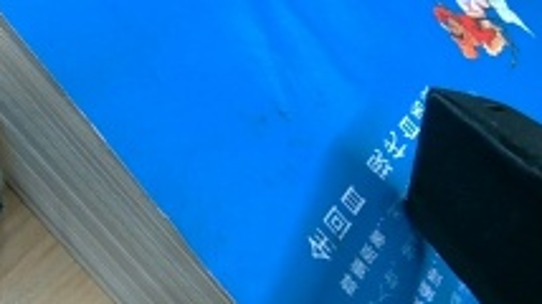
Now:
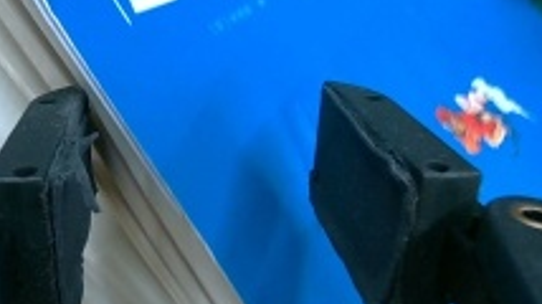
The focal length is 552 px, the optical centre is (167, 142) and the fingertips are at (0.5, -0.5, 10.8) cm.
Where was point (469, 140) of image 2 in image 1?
[467, 43]
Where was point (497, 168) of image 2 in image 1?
[496, 77]
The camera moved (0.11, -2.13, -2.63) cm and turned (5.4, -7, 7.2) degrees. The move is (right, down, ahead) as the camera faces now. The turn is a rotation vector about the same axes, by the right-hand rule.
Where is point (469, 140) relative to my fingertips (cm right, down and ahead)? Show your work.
Same point in image 1: (467, 43)
Lens distortion: small
Corrected for the turn = (467, 43) rotated by (-5.4, 7, -7.2) degrees = (542, 47)
Parallax in y = 47 − 140 = -93 px
Pixels from centre = 47 − 142 = -95 px
Depth = (focal length × move down − pixels from centre × move ahead) ÷ parallax = (552 × (-2.13) − (-95) × (-2.63)) ÷ (-93) = (-1175.76 − 249.85) ÷ (-93) = -1425.61 ÷ (-93) = 15.3 cm
Right of the camera = (x − centre x) × depth ÷ focal length = (469 − 167) × 15.3 ÷ 552 = 8.4 cm
Down from the camera = (y − centre y) × depth ÷ focal length = (140 − 142) × 15.3 ÷ 552 = -0.1 cm
Offset = (right, down, depth) − fingertips = (8.4, -0.1, 15.3) − (0.5, -0.5, 10.8) = (7.9, 0.4, 4.5) cm
Between the fingers? no
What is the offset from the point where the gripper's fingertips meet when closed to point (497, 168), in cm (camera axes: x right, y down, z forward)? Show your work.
Same point in image 1: (496, 77)
Lens distortion: small
Corrected for the turn = (496, 77) rotated by (-5.4, 7, -7.2) degrees = (582, 78)
Parallax in y = 78 − 168 = -90 px
Pixels from centre = 78 − 142 = -64 px
Depth = (focal length × move down − pixels from centre × move ahead) ÷ parallax = (552 × (-2.13) − (-64) × (-2.63)) ÷ (-90) = (-1175.76 − 168.32) ÷ (-90) = -1344.08 ÷ (-90) = 14.9 cm
Right of the camera = (x − centre x) × depth ÷ focal length = (497 − 167) × 14.9 ÷ 552 = 8.9 cm
Down from the camera = (y − centre y) × depth ÷ focal length = (168 − 142) × 14.9 ÷ 552 = 0.7 cm
Offset = (right, down, depth) − fingertips = (8.9, 0.7, 14.9) − (0.5, -0.5, 10.8) = (8.4, 1.2, 4.1) cm
Between the fingers? no
